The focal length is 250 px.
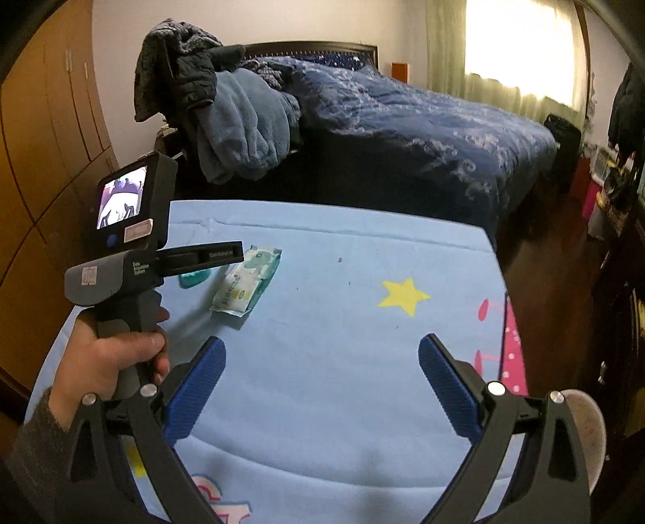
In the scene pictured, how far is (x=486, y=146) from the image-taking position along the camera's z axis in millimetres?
420

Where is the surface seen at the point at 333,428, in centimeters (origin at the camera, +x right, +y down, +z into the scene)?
(0.7, 11.5, 15.0)

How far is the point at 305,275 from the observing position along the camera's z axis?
0.262 meters

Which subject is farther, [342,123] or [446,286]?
[342,123]

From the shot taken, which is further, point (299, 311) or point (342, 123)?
point (342, 123)

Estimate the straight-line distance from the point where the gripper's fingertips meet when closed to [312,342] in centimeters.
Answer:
7.9

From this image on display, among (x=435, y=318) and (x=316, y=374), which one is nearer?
(x=316, y=374)

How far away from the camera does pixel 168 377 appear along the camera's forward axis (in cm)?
7.2

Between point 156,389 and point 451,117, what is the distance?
83.4 centimetres

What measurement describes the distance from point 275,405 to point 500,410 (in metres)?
0.157

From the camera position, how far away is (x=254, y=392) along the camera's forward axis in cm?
17.2

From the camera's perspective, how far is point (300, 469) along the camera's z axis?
12.8cm

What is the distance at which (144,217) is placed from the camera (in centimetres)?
13.2

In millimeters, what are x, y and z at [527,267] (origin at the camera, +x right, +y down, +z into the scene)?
(1000, -1, 914)

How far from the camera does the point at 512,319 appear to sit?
200 mm

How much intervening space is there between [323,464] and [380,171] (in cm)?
62.1

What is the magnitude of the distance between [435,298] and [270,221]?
0.237m

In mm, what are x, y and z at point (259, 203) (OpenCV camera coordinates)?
(-102, -103, 377)

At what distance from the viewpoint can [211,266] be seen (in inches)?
7.37

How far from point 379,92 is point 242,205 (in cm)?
73.9

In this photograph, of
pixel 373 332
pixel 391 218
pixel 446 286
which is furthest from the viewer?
pixel 391 218

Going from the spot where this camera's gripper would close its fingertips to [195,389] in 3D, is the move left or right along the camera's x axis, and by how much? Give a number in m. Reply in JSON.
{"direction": "left", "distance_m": 0.049}

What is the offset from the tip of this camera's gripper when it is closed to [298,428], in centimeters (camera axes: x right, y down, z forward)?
(-1.9, 7.9, 2.2)

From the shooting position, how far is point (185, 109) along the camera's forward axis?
48.5cm

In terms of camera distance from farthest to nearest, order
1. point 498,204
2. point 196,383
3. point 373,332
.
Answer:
point 498,204, point 373,332, point 196,383

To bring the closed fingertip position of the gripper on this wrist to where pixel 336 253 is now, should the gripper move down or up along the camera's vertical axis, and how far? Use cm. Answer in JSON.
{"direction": "up", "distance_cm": 5.3}

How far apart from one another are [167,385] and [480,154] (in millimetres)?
595
